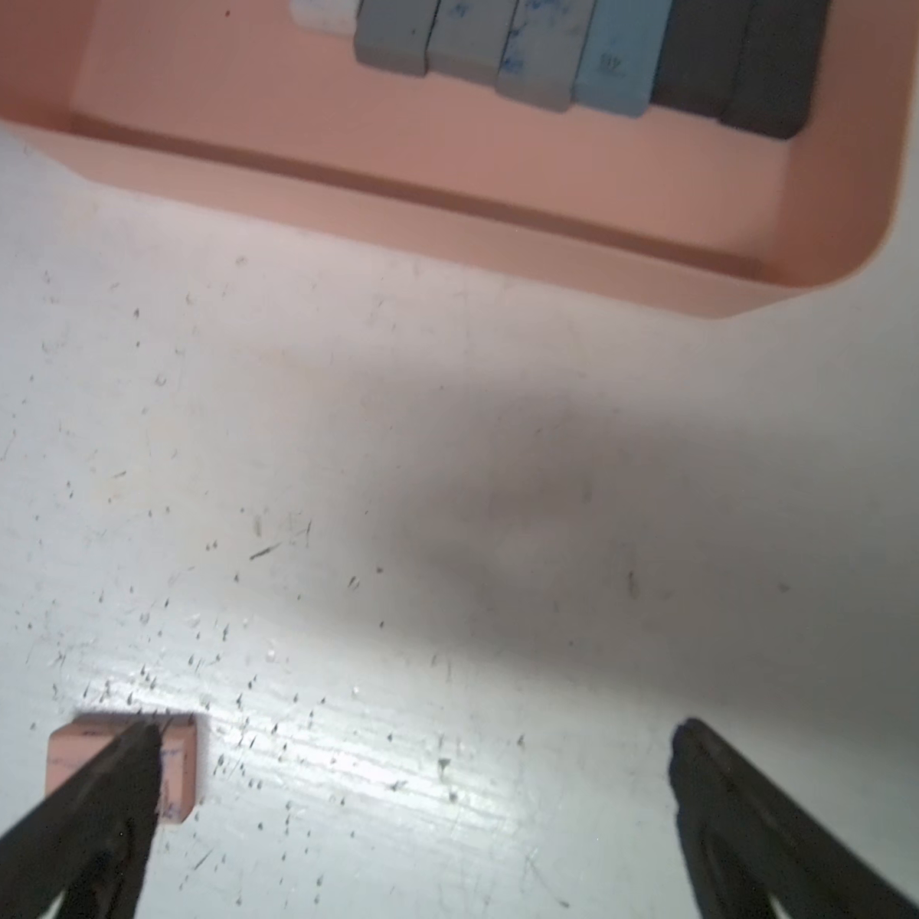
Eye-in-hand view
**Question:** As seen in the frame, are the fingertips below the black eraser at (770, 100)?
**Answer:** Yes.

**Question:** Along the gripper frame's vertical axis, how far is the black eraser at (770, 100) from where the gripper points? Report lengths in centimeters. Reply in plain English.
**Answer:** The TCP, moving up or down in the gripper's frame to center on the black eraser at (770, 100), needs to go 10.9 centimeters up.

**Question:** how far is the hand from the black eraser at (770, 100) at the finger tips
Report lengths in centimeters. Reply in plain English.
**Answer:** The Euclidean distance from the gripper fingertips to the black eraser at (770, 100) is 20.8 centimeters.

